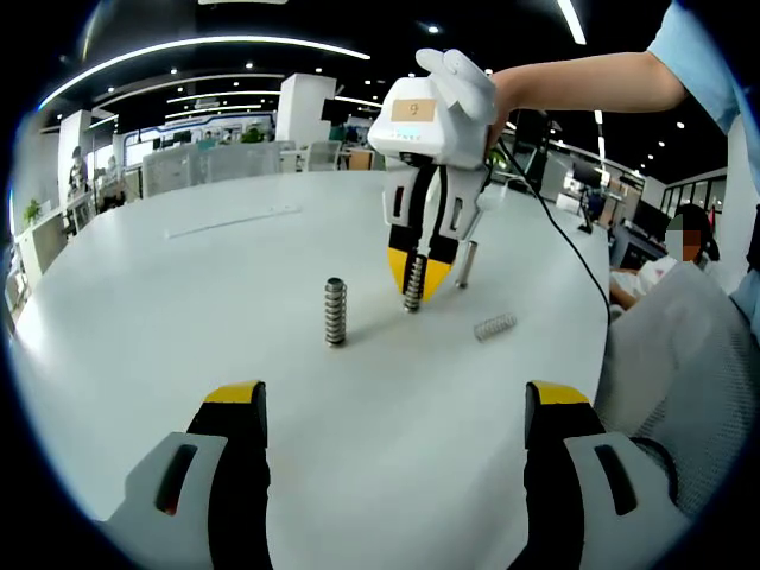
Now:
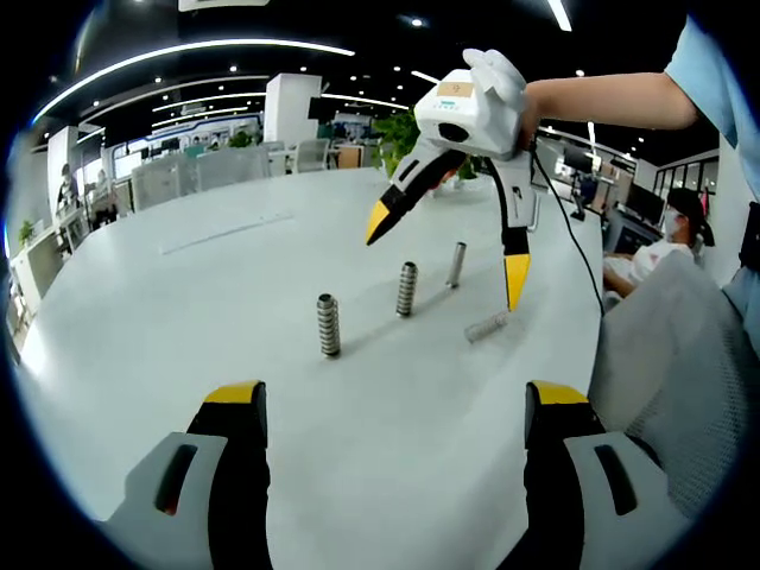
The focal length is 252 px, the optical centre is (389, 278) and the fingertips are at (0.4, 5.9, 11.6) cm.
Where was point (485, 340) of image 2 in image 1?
[493, 339]
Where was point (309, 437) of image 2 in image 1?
[309, 428]
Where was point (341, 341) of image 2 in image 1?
[347, 330]
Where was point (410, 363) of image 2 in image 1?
[415, 358]
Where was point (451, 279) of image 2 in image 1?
[461, 278]
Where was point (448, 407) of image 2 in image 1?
[454, 404]
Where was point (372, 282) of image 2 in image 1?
[379, 274]
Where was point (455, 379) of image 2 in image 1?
[460, 376]
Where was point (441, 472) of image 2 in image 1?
[445, 471]
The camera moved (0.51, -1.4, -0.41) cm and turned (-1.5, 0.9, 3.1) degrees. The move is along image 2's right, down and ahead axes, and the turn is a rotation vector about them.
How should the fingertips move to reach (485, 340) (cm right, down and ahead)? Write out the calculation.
In image 1: (493, 339)
Lens distortion: small
Corrected for the turn = (493, 339) rotated by (1.5, -0.9, -3.1) degrees = (491, 326)
Shift in y = 326 - 340 = -14 px
Pixels from centre = 326 - 278 = 48 px
Depth = (focal length × move down - pixels from centre × move ahead) / shift = (252 × (-1.4) - 48 × (-0.41)) / (-14) = (-352.8 - (-19.68)) / (-14) = -333.12 / (-14) = 23.8 cm
Right of the camera ≈ 9.8 cm
Down from the camera ≈ 6.4 cm
From the fingertips = (right, down, depth) - fingertips = (9.8, 6.4, 23.8) - (0.4, 5.9, 11.6) = (9.4, 0.5, 12.2) cm
Would the fingertips close on that exact spot? no
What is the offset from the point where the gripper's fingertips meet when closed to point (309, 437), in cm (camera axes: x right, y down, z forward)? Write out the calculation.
In image 1: (309, 428)
Lens distortion: too large to triangulate
Depth ≈ 13.7 cm
Right of the camera ≈ -5.3 cm
Down from the camera ≈ 10.6 cm
From the fingertips = (right, down, depth) - fingertips = (-5.3, 10.6, 13.7) - (0.4, 5.9, 11.6) = (-5.7, 4.7, 2.1) cm
Would the fingertips close on that exact spot? no
